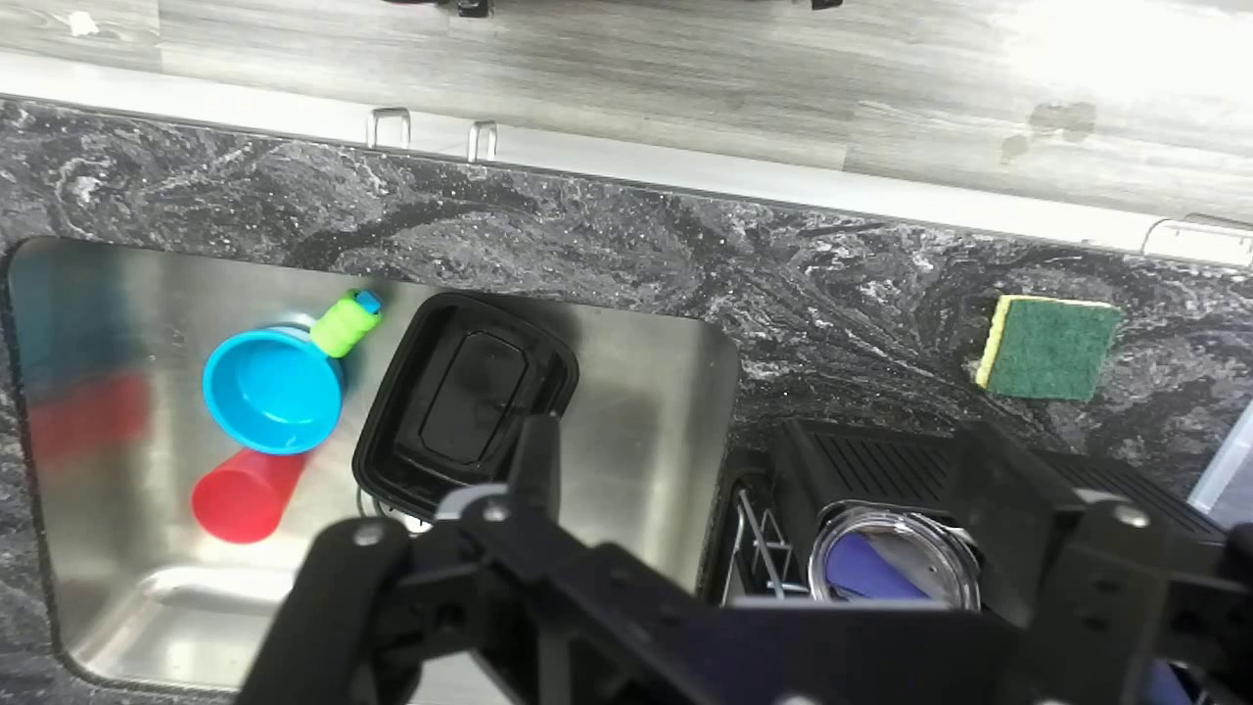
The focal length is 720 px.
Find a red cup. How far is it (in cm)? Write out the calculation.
Position in the image: (241, 495)
Endpoints: (222, 538), (259, 452)
Apparent span = √((259 - 222)² + (538 - 452)²) = 94 px
True span ≈ 8.5 cm
Distance = focal length × true span / apparent span = 720 × 8.5 / 94 = 65.1 cm
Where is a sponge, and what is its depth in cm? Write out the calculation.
Position in the image: (1050, 336)
Endpoints: (986, 343), (1107, 354)
Apparent span = √((1107 - 986)² + (354 - 343)²) = 121 px
True span ≈ 8.5 cm
Distance = focal length × true span / apparent span = 720 × 8.5 / 121 = 50.6 cm
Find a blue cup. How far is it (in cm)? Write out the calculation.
Position in the image: (271, 380)
Endpoints: (203, 390), (343, 390)
Apparent span = 343 - 203 = 140 px
True span ≈ 12.1 cm
Distance = focal length × true span / apparent span = 720 × 12.1 / 140 = 62.2 cm
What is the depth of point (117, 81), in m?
0.514
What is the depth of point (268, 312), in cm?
63.4
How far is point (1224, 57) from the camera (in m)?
0.619
